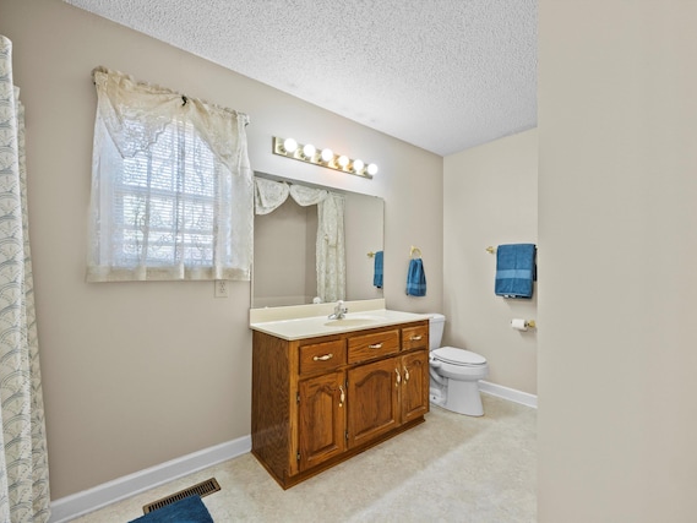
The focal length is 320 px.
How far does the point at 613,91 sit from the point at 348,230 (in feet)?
6.78

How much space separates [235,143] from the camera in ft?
6.70

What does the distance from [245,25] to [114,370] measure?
1.90 m

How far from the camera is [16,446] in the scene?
1.28 m

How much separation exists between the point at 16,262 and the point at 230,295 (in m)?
0.96

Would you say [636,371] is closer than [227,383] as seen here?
Yes

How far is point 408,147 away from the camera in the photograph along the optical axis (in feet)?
10.4

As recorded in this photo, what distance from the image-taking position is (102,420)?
5.59ft

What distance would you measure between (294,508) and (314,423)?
391 millimetres

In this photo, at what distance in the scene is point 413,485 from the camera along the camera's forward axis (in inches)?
69.2

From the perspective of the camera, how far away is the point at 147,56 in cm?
183

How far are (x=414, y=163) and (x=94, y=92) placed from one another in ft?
8.12

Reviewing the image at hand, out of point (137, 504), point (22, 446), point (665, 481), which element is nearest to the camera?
point (665, 481)

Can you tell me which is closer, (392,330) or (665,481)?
(665,481)

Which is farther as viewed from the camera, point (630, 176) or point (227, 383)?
point (227, 383)

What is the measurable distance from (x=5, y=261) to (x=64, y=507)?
120 cm

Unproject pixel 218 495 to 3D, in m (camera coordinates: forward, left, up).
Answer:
(1.73, 0.67, -1.23)

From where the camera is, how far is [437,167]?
345 cm

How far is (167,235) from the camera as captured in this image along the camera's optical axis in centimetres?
185

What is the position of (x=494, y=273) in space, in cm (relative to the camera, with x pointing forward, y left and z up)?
(303, -140, -12)

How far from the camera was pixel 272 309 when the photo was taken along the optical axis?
7.44 ft

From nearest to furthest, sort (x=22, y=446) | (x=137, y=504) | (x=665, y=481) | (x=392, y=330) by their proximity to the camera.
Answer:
(x=665, y=481)
(x=22, y=446)
(x=137, y=504)
(x=392, y=330)

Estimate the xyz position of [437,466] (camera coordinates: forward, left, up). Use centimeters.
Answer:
(192, -54, -123)
